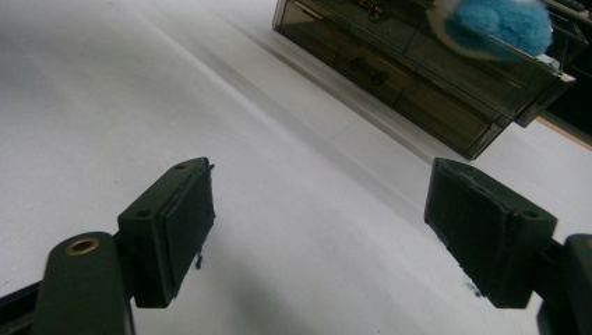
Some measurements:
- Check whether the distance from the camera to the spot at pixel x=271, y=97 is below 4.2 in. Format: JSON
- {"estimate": false}
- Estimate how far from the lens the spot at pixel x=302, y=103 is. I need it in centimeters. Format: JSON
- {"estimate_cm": 23.7}
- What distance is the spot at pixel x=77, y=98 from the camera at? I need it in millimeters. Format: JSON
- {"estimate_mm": 170}
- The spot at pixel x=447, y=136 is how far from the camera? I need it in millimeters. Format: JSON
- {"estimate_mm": 257}
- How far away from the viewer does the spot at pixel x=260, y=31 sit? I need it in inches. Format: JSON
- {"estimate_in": 12.1}
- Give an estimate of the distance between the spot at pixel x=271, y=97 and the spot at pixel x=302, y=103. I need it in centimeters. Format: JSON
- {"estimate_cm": 2.5}
